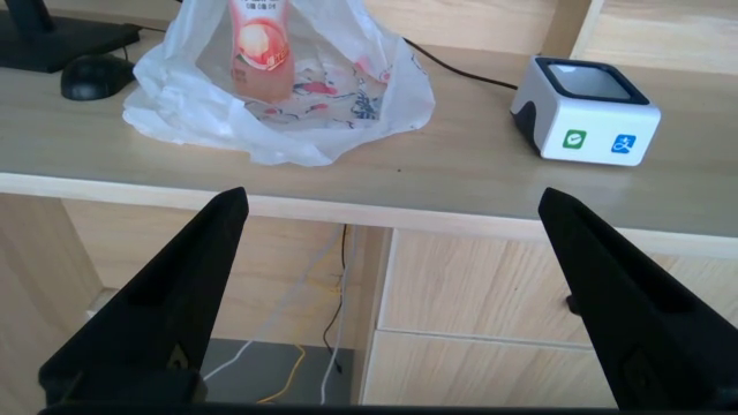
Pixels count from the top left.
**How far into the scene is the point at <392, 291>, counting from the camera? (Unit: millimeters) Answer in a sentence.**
In camera coordinates, the point at <392, 291> has a depth of 336 millimetres.

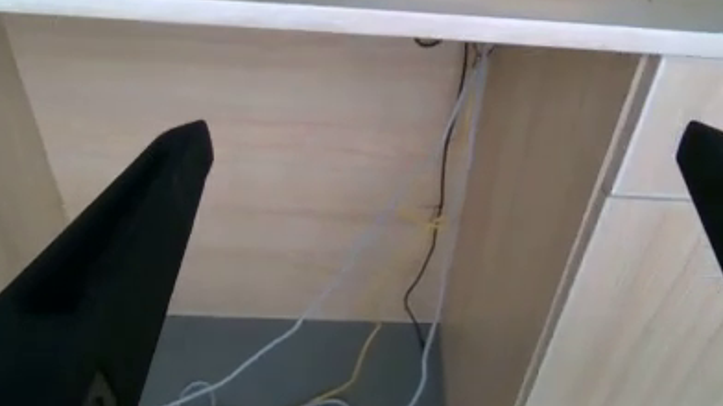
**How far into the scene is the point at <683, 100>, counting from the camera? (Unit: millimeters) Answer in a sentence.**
In camera coordinates, the point at <683, 100> has a depth of 427 millimetres.

